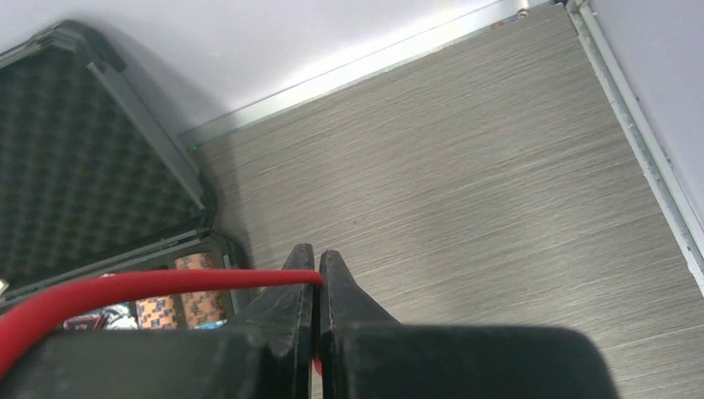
Camera distance of the point at (x=610, y=246), in mm? Digits only.
=> 389
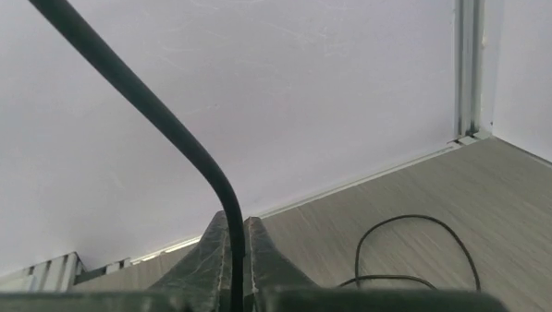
Camera distance of the point at (x=254, y=202), in mm? Digits only.
=> 708
